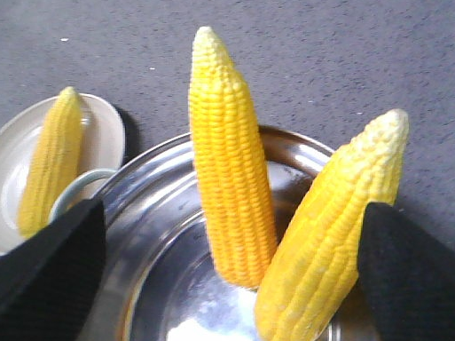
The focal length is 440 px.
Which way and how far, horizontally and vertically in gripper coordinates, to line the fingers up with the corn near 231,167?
The gripper should go 0.1 inches to the left and 1.8 inches down.
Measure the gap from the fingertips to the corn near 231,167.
The corn near 231,167 is 5.5 inches away.
